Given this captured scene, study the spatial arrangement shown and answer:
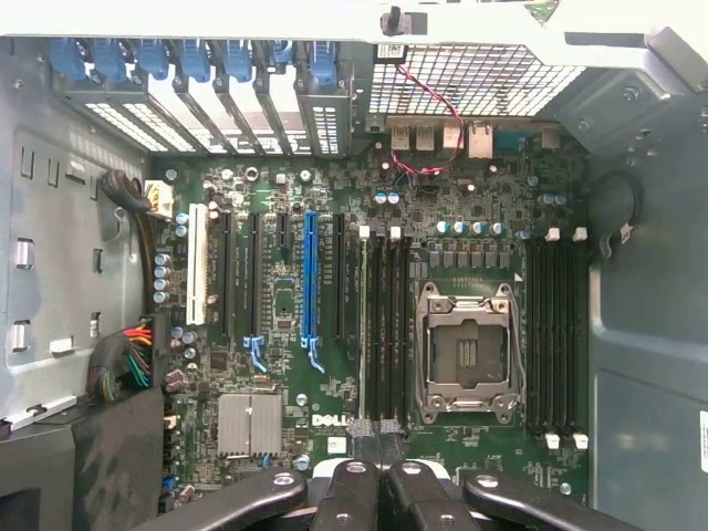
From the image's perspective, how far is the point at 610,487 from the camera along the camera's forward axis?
0.980 feet

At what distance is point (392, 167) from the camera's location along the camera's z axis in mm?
328

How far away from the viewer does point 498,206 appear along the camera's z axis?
1.078 feet

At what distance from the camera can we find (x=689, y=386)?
0.755ft

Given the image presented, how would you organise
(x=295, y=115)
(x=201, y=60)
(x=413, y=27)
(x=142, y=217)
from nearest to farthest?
(x=413, y=27) < (x=201, y=60) < (x=295, y=115) < (x=142, y=217)

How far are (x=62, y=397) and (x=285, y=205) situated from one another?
18.4cm

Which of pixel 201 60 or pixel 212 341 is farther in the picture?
pixel 212 341

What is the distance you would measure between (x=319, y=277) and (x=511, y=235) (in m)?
0.148

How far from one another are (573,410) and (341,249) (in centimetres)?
20.9

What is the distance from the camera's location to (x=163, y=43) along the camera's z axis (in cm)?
20.4

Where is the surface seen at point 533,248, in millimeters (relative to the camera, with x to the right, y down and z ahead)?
(134, -17, 323)

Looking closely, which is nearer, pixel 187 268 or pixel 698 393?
pixel 698 393

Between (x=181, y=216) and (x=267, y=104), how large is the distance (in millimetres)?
126

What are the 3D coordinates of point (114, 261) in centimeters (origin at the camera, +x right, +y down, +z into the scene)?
(-15.6, -0.6, 28.2)

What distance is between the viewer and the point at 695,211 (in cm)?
22.6

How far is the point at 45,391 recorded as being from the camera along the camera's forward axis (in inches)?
8.56

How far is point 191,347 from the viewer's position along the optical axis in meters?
0.320

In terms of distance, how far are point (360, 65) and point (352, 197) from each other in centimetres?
11.5

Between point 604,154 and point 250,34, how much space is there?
23.6cm

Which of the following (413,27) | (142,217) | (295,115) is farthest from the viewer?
(142,217)

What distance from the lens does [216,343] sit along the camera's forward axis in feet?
1.054

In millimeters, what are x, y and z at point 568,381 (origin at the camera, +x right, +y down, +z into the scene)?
(160, 82, 322)

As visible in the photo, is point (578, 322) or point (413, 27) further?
point (578, 322)
